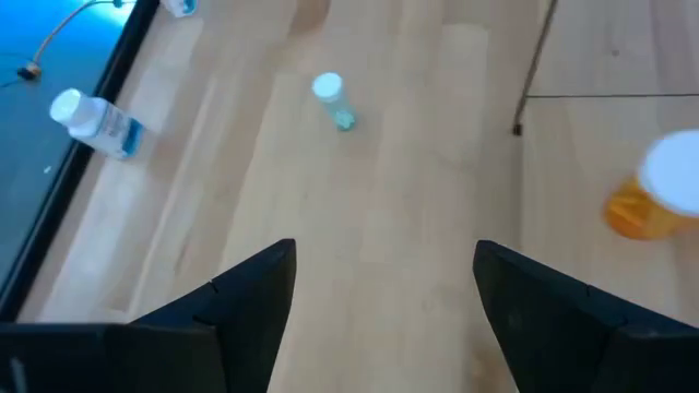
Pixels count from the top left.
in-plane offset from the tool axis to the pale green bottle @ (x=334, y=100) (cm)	left 2.7; up 3.1
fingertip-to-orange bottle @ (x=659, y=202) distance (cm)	15.7
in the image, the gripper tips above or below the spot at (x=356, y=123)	below
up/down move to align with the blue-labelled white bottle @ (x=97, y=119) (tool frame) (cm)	up 0.7
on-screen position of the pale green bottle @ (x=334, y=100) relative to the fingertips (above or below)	above
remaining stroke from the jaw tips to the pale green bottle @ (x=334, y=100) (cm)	23.3
